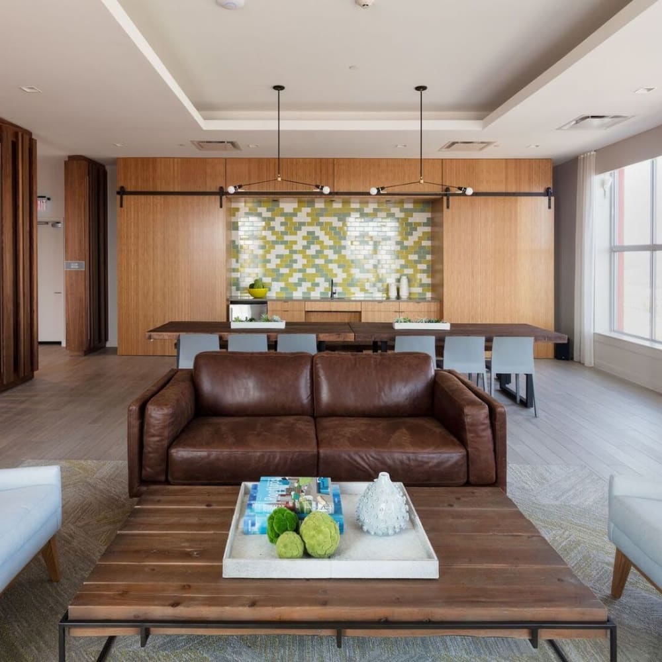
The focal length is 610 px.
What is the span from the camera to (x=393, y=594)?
5.68 ft

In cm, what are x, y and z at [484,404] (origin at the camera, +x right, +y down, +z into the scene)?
(79, 38, 316)

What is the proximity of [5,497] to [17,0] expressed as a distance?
9.86ft

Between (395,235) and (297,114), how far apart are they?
8.85 feet

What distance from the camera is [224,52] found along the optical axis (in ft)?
17.7

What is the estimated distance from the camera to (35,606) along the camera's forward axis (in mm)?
2336

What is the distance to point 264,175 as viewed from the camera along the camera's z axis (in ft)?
28.2

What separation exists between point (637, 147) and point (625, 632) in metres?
6.39

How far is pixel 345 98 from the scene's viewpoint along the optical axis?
682 cm

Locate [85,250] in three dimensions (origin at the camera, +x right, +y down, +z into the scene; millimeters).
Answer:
(-3618, -1183, 9047)

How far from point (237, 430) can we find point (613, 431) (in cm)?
329

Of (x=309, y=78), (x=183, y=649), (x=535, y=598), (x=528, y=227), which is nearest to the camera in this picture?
(x=535, y=598)

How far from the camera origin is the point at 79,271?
9.08 m

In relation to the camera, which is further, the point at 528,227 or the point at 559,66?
the point at 528,227

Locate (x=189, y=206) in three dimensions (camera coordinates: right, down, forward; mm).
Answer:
(-1997, -1754, 8688)

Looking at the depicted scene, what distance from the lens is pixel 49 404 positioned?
19.1 feet

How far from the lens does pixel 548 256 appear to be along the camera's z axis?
882cm

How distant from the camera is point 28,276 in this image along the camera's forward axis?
7074mm

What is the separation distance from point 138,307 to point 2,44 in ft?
15.7

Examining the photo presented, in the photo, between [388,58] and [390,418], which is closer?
[390,418]

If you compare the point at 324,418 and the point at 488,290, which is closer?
the point at 324,418

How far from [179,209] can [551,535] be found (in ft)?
23.3

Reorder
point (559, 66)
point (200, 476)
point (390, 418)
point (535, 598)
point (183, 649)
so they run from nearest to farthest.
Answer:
point (535, 598), point (183, 649), point (200, 476), point (390, 418), point (559, 66)
